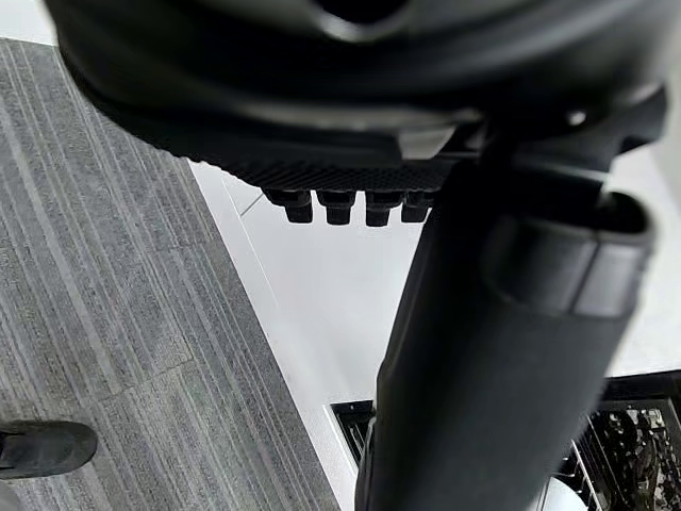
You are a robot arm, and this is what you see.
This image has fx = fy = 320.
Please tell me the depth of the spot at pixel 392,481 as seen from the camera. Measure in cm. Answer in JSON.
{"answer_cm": 6.7}
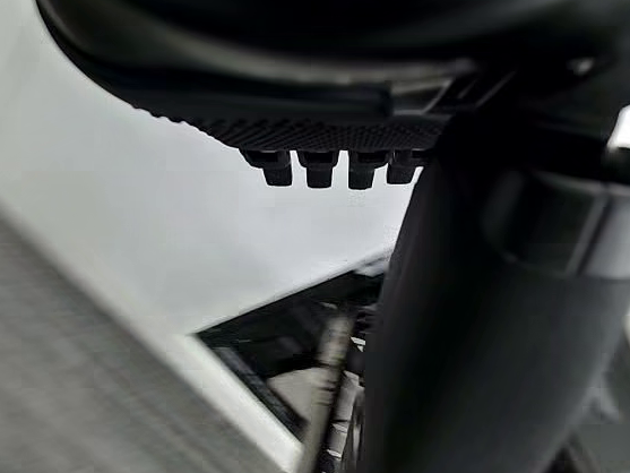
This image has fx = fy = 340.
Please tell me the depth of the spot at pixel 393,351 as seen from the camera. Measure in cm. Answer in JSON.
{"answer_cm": 6.5}
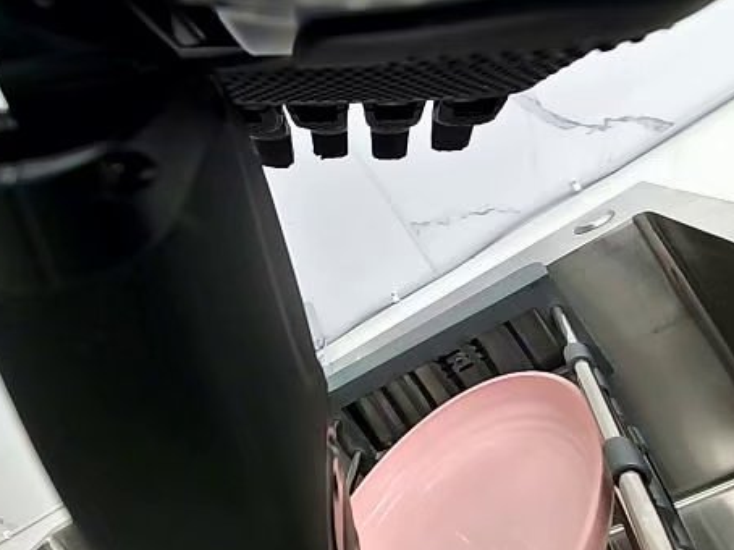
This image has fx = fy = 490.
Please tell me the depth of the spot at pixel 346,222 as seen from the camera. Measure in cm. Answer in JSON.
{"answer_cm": 50.5}
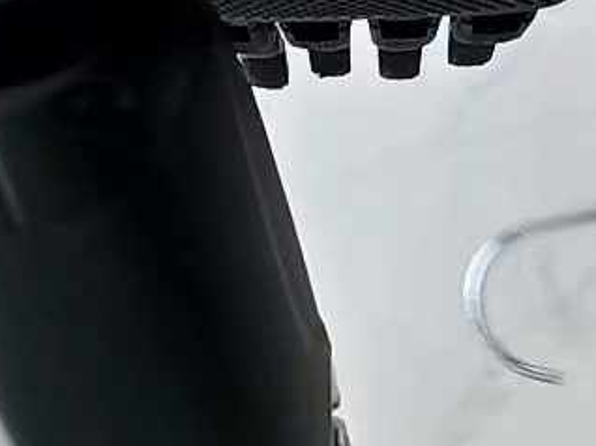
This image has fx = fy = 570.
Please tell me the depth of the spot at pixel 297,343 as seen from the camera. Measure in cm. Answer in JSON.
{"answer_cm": 7.1}
